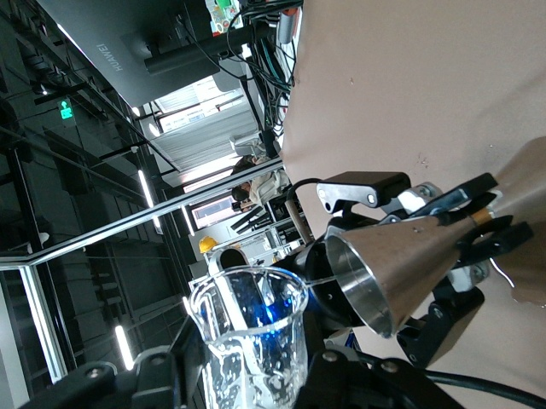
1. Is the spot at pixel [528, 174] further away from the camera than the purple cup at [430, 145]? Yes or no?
No purple cup in view, so I can't say.
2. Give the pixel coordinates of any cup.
[402, 255]
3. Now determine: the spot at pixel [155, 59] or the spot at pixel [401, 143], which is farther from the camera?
the spot at pixel [155, 59]
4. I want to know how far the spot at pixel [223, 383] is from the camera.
about 14.0 centimetres
